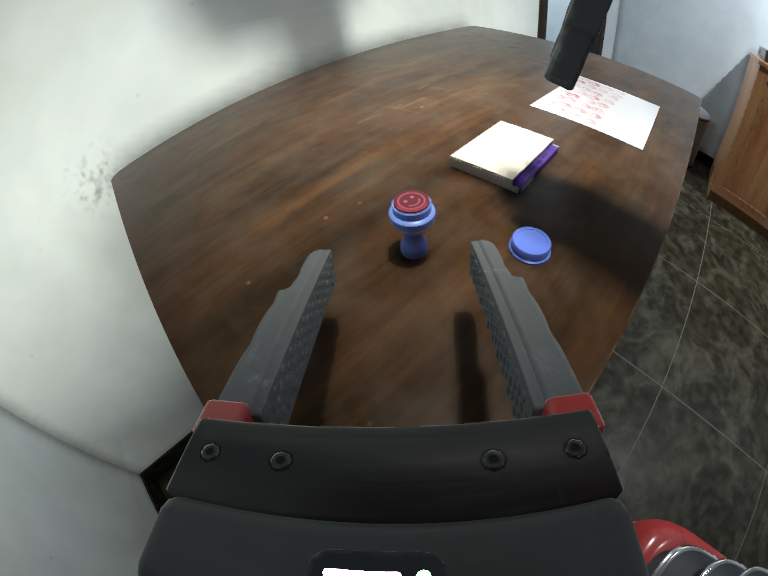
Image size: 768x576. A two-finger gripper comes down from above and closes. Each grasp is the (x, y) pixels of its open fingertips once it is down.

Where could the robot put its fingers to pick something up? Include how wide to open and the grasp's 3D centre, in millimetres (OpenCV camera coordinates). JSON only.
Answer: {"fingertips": [[495, 238], [564, 259]], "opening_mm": 49, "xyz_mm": [97, -26, 222]}

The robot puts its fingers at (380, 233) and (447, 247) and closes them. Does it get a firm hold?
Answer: Yes

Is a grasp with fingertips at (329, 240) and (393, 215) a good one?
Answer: No

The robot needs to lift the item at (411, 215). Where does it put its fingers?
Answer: [[363, 240], [464, 238]]

